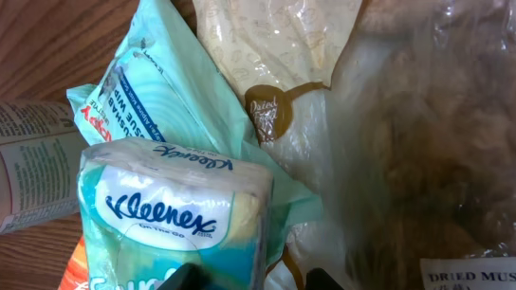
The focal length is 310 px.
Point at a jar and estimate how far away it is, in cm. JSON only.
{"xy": [21, 143], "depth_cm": 13.4}
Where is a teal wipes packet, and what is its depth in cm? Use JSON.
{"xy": [175, 199], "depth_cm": 8.4}
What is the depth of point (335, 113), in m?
0.104
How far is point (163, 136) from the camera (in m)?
0.116
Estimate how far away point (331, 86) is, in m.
0.104
